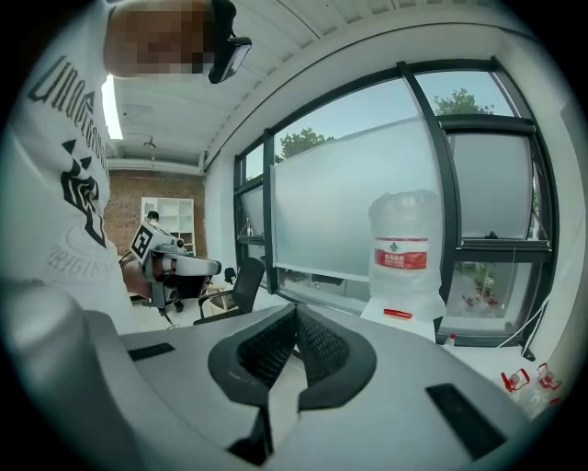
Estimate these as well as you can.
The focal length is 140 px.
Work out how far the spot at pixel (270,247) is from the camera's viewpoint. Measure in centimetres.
~175.8 cm.
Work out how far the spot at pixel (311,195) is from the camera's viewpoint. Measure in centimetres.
~134.4 cm.
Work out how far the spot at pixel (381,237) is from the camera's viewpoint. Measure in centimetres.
~45.1 cm.
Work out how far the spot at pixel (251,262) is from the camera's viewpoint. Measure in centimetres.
~113.6 cm.
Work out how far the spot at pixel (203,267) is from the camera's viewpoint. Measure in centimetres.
~22.3 cm.
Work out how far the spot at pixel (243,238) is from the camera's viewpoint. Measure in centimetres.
~221.9 cm.
